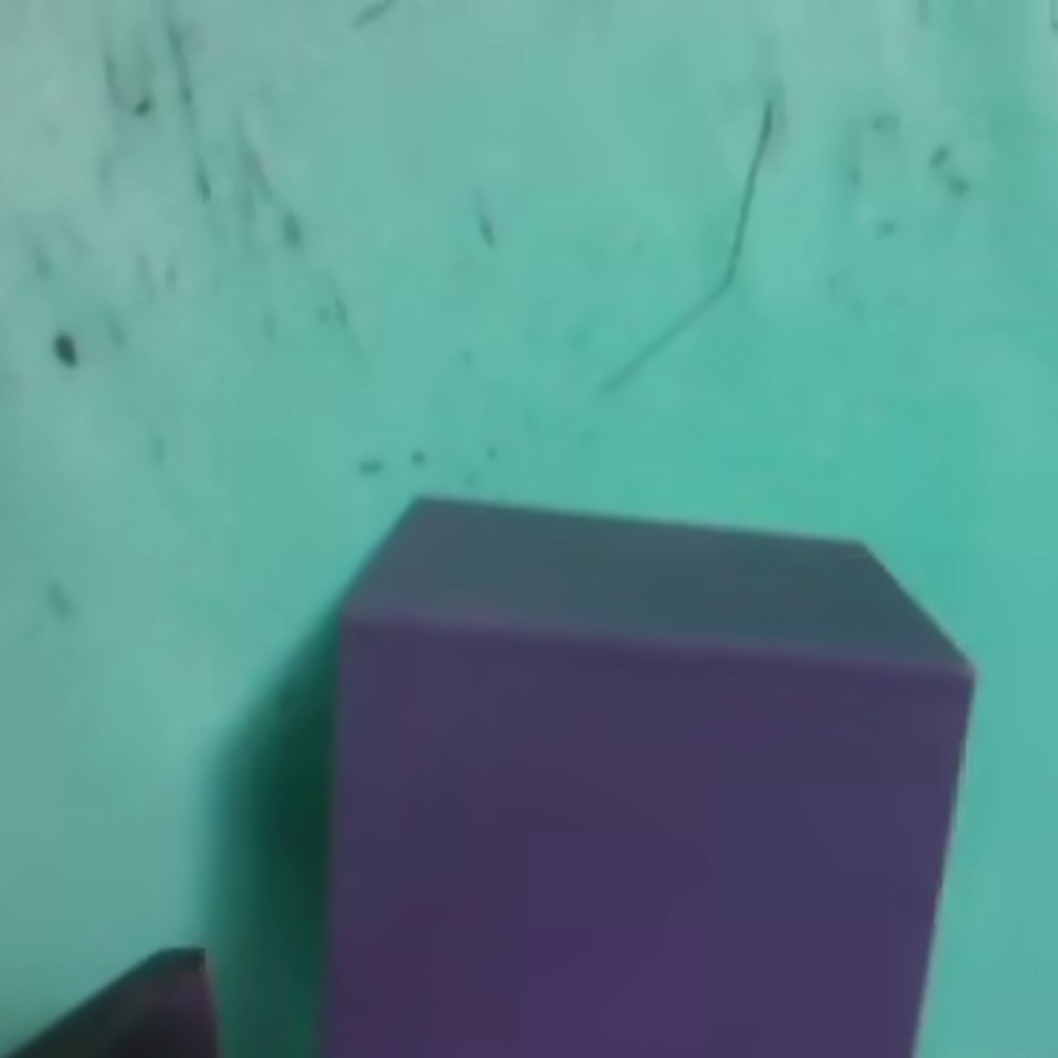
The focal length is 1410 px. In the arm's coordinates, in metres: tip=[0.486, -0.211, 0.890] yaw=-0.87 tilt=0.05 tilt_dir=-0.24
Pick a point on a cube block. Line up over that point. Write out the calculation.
Cube block: pixel (622, 914)
Spot straight below the gripper: (698, 912)
Error right in the image ≈ -0.006 m
Error up in the image ≈ 0.000 m
Image right, in the arm's axes = (cos(yaw), sin(yaw)) = (cos(-0.87), sin(-0.87)) = (0.645, -0.764)
Image up, in the arm's axes = (-sin(yaw), cos(yaw)) = (0.764, 0.645)
Move = error right × image right + error up × image up = -0.006 × (0.645, -0.764) + 0.000 × (0.764, 0.645) = (-0.004, 0.005) m
Goal = tip + move = (0.486, -0.211) + (-0.004, 0.005) = (0.482, -0.206) m
Distance to move = √((-0.004)² + 0.005²) = 0.006 m
Lined up already (within 0.02 m)? 0.006 < 0.02, so yes
